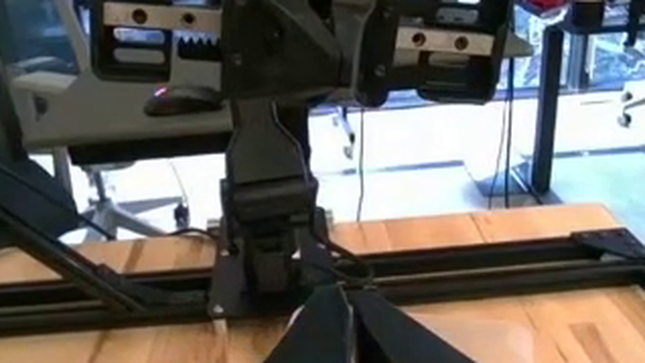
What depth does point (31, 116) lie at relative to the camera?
1.89 metres

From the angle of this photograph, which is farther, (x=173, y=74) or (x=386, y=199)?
(x=386, y=199)

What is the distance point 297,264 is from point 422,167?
2.43 metres

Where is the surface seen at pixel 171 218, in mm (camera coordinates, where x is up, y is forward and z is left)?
(-135, 2407, 558)

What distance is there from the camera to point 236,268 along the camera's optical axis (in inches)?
26.66

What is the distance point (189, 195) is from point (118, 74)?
7.594 feet

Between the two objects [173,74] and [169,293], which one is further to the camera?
[169,293]

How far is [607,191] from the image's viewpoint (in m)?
2.78

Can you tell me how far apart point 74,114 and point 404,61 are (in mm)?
907

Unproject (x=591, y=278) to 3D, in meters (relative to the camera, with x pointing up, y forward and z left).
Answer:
(-0.097, 0.658, -0.266)

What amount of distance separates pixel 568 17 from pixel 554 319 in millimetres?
1830

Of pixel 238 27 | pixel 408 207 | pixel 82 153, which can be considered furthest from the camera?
pixel 408 207

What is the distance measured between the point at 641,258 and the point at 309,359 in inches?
26.52

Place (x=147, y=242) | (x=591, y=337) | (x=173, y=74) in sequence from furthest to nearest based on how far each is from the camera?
(x=147, y=242)
(x=591, y=337)
(x=173, y=74)

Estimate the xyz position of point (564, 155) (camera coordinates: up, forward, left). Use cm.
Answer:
(12.4, 316.1, -114.8)

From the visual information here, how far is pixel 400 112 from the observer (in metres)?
3.70

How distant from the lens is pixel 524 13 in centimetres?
254.3

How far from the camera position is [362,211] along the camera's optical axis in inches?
103.73

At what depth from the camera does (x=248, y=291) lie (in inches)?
25.19

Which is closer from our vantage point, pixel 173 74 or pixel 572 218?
pixel 173 74

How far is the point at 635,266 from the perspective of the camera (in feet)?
2.15

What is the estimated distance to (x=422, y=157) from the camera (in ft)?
10.24

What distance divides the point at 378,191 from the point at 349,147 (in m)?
0.51
